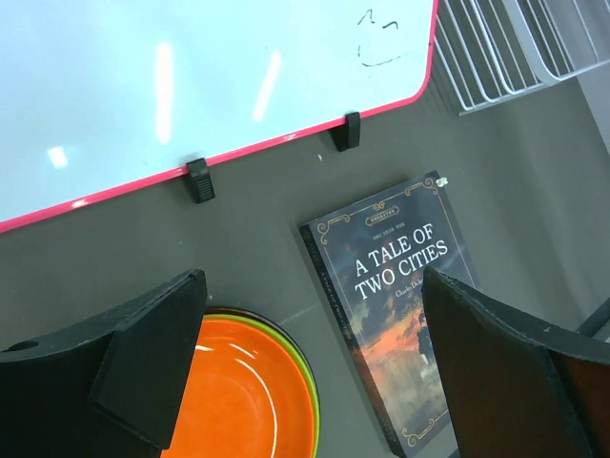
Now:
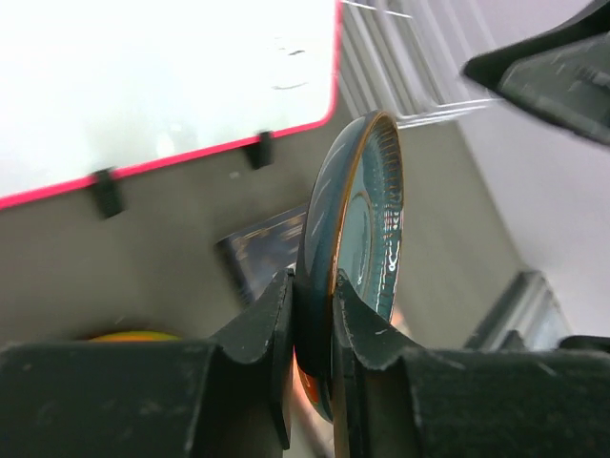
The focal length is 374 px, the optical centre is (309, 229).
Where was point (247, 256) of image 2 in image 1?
[326, 242]
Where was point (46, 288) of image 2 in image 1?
[147, 268]
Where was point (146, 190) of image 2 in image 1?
[233, 176]
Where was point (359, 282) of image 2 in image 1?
hidden
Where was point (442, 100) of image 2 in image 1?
[563, 61]
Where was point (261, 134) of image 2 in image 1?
[347, 115]
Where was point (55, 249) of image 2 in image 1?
[154, 233]
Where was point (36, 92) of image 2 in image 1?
[136, 91]
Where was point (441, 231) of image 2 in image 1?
[547, 217]
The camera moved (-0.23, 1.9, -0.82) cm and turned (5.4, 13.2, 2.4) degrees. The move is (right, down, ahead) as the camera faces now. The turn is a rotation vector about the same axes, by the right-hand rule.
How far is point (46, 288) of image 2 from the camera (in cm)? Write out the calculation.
Same point in image 1: (147, 268)
Lens distortion: small
With the camera's turn undone = (147, 268) rotated by (-5.4, -13.2, -2.4) degrees = (30, 322)
Parallax in y = 322 − 288 = 34 px
Pixels from centre = 322 − 229 = 93 px
Depth = (focal length × move down − pixels from centre × move ahead) ÷ parallax = (374 × 1.9 − 93 × (-0.82)) ÷ 34 = (710.6 − (-76.26)) ÷ 34 = 786.86 ÷ 34 = 23.1 cm
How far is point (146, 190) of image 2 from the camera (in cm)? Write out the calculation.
Same point in image 1: (233, 176)
Lens distortion: small
With the camera's turn undone = (233, 176) rotated by (-5.4, -13.2, -2.4) degrees = (137, 214)
Parallax in y = 214 − 190 = 24 px
Pixels from centre = 214 − 229 = -15 px
Depth = (focal length × move down − pixels from centre × move ahead) ÷ parallax = (374 × 1.9 − (-15) × (-0.82)) ÷ 24 = (710.6 − 12.3) ÷ 24 = 698.3 ÷ 24 = 29.1 cm
